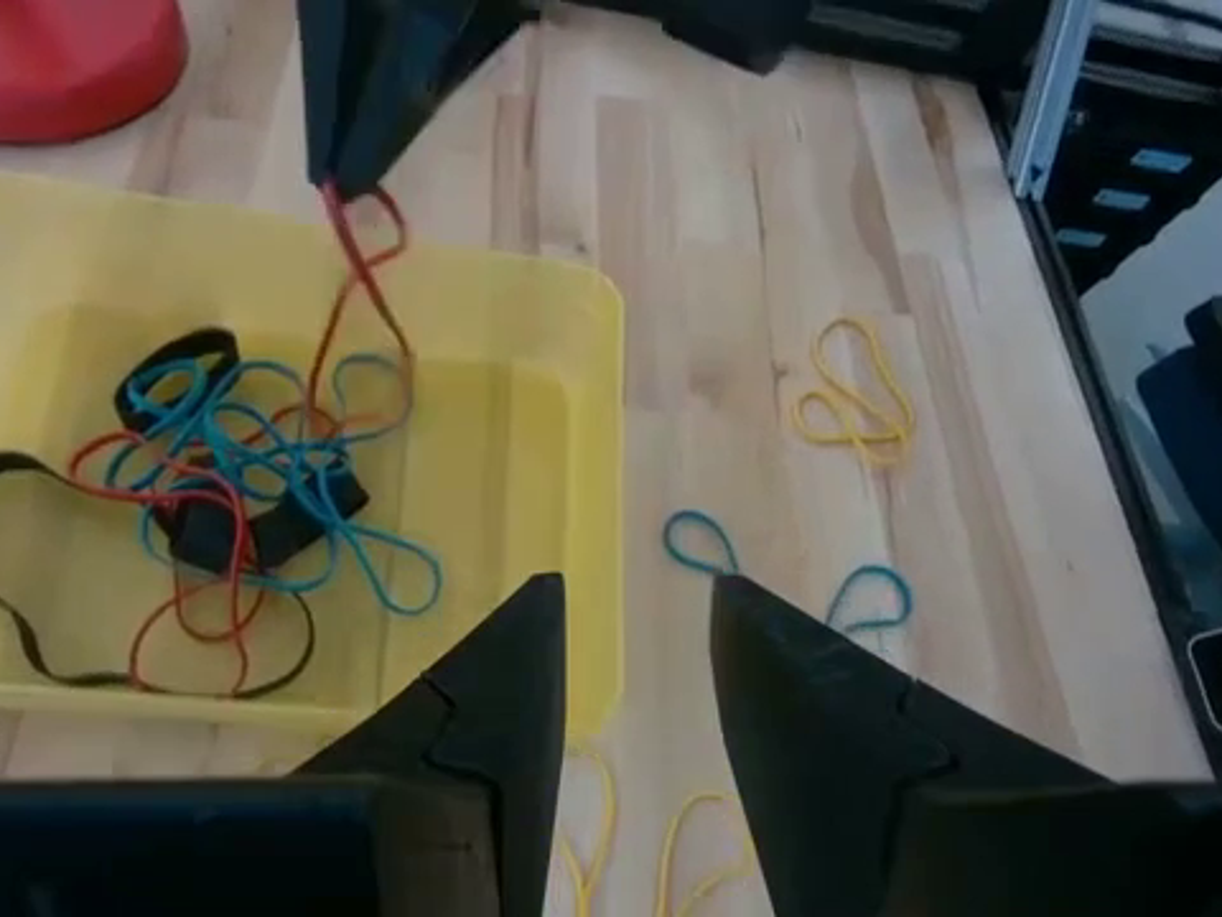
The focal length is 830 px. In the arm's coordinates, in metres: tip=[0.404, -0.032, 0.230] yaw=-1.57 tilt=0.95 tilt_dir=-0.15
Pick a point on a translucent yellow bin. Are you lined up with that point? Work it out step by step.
Translucent yellow bin: pixel (54, 276)
Spot straight below the gripper: (471, 855)
Error right in the picture ≈ -0.192 m
Error up in the picture ≈ 0.208 m
Picture right, in the arm's axes = (cos(yaw), sin(yaw)) = (cos(-1.57), sin(-1.57)) = (0.001, -1.000)
Picture up, in the arm's axes = (-sin(yaw), cos(yaw)) = (1.000, 0.001)
Move = error right × picture right + error up × picture up = -0.192 × (0.001, -1.000) + 0.208 × (1.000, 0.001) = (0.208, 0.192) m
New position = tip + move = (0.404, -0.032) + (0.208, 0.192) = (0.612, 0.160) m
Length of the move = √(0.208² + 0.192²) = 0.283 m
Lined up (within 0.02 m)? 0.283 ≥ 0.02, so no
